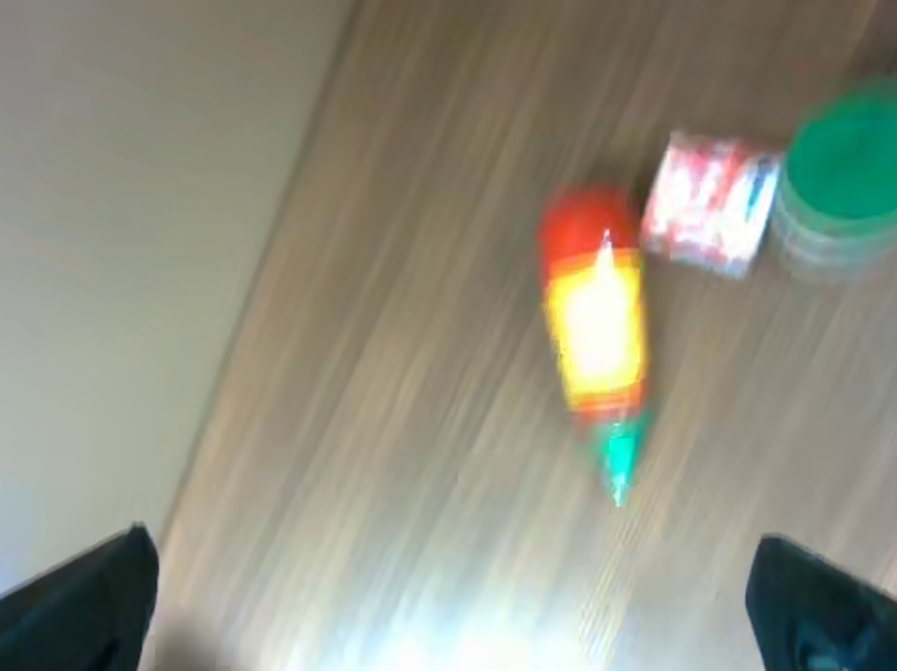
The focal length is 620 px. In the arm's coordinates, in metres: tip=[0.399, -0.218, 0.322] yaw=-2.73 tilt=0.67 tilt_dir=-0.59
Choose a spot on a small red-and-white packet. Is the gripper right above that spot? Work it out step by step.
Small red-and-white packet: pixel (714, 189)
Where the gripper would land: (655, 448)
Gap right in the picture ≈ 0.042 m
Gap up in the picture ≈ 0.162 m
Picture right, in the arm's axes = (cos(yaw), sin(yaw)) = (cos(-2.73), sin(-2.73)) = (-0.916, -0.400)
Picture up, in the arm's axes = (-sin(yaw), cos(yaw)) = (0.400, -0.916)
Move = gap right × picture right + gap up × picture up = 0.042 × (-0.916, -0.400) + 0.162 × (0.400, -0.916) = (0.026, -0.165) m
Goal = tip + move = (0.399, -0.218) + (0.026, -0.165) = (0.425, -0.383) m
Distance to move = √(0.026² + (-0.165)²) = 0.167 m
Lined up (within 0.02 m)? 0.167 ≥ 0.02, so no
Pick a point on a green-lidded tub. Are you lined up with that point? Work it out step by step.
Green-lidded tub: pixel (856, 159)
Where the gripper would land: (655, 448)
Gap right in the picture ≈ 0.107 m
Gap up in the picture ≈ 0.148 m
Picture right, in the arm's axes = (cos(yaw), sin(yaw)) = (cos(-2.73), sin(-2.73)) = (-0.916, -0.400)
Picture up, in the arm's axes = (-sin(yaw), cos(yaw)) = (0.400, -0.916)
Move = gap right × picture right + gap up × picture up = 0.107 × (-0.916, -0.400) + 0.148 × (0.400, -0.916) = (-0.039, -0.178) m
Goal = tip + move = (0.399, -0.218) + (-0.039, -0.178) = (0.360, -0.396) m
Distance to move = √((-0.039)² + (-0.178)²) = 0.182 m
Lined up (within 0.02 m)? 0.182 ≥ 0.02, so no
